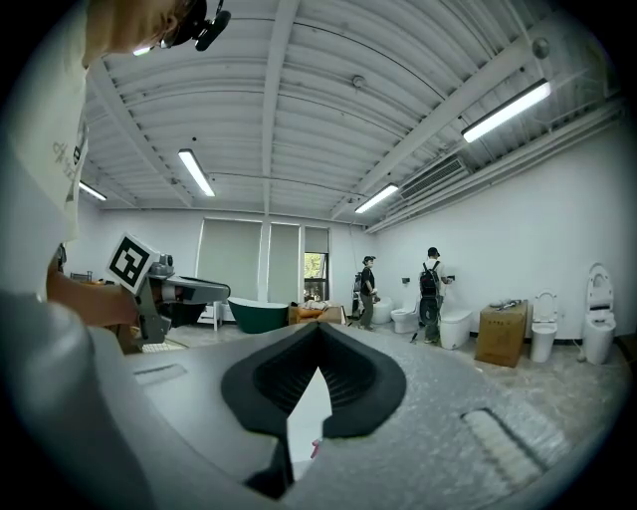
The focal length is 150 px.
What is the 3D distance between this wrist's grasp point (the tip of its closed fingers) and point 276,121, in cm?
203.7

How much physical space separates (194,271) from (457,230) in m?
5.48

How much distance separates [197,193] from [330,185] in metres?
2.88

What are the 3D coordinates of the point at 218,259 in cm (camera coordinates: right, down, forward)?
(-238.9, 13.2, 317.1)

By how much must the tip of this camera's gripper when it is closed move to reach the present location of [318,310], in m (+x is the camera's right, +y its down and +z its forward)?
(-0.008, 0.890, 2.328)

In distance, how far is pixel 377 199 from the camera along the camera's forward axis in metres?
2.50

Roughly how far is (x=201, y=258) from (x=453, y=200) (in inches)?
211.80

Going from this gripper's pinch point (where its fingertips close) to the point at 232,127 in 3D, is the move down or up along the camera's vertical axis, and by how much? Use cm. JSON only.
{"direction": "up", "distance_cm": 155.3}

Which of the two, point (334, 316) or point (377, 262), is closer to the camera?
point (334, 316)

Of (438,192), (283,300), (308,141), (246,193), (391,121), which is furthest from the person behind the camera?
(283,300)

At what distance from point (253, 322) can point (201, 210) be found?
2977 mm

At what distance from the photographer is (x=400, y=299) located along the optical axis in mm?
3319

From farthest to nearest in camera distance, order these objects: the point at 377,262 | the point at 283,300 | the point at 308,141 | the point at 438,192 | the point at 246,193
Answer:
1. the point at 377,262
2. the point at 283,300
3. the point at 246,193
4. the point at 438,192
5. the point at 308,141

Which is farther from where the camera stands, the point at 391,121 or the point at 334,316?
the point at 334,316

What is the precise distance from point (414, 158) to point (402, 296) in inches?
113.88

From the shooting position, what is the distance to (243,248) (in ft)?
11.11

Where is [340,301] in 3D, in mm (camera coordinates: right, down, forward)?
(542, 1224, 3775)

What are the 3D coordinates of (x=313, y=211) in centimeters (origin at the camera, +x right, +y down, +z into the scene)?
(-17.2, -105.6, 369.1)

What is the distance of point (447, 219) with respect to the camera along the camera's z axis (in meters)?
2.30

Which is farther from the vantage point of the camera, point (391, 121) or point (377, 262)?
point (377, 262)

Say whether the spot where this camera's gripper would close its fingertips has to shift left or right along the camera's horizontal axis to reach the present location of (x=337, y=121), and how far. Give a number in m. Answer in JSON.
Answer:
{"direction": "right", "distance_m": 0.208}

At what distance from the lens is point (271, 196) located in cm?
304.1

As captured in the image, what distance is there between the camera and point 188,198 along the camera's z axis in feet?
8.54

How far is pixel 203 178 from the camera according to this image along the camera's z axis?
1.75 metres

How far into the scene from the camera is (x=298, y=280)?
3675 mm

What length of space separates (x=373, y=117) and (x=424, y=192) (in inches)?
65.65

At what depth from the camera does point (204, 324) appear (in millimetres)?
2598
